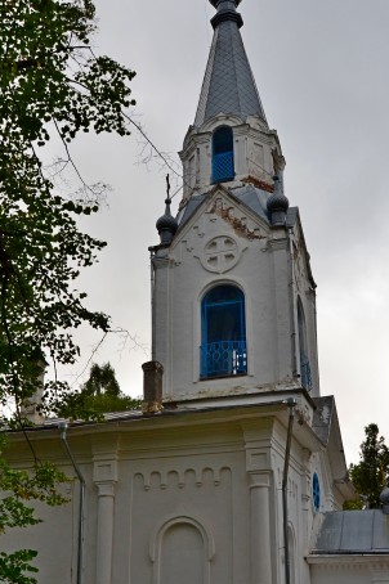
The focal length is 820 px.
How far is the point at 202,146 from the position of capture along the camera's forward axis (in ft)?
78.4

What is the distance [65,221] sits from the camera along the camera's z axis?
9849 millimetres

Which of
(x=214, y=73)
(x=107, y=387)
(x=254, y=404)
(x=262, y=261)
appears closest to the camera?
(x=254, y=404)

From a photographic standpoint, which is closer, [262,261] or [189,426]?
[189,426]

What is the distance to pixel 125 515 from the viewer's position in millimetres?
18253

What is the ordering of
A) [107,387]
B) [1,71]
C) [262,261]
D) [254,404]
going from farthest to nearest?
[107,387] > [262,261] > [254,404] > [1,71]

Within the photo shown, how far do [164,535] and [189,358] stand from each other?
4806 millimetres

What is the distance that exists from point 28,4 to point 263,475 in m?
11.5

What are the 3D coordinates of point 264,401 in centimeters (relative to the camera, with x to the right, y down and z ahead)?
(159, 250, 1850)

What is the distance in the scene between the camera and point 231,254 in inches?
858

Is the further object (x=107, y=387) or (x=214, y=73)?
(x=107, y=387)

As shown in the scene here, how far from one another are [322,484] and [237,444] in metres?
5.67

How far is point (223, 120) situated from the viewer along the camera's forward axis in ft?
78.1

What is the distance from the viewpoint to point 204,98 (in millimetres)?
25077

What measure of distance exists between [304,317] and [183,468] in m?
6.50

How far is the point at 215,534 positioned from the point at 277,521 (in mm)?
1364

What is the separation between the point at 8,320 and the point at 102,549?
8.28m

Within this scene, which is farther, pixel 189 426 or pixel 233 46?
pixel 233 46

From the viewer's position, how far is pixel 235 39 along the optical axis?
1031 inches

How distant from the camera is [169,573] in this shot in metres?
17.6

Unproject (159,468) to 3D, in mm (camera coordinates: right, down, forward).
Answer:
(-806, 4033, 18413)

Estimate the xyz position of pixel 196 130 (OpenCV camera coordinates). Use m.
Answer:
(0.05, -4.72, 24.16)

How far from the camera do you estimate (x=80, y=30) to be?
8994mm
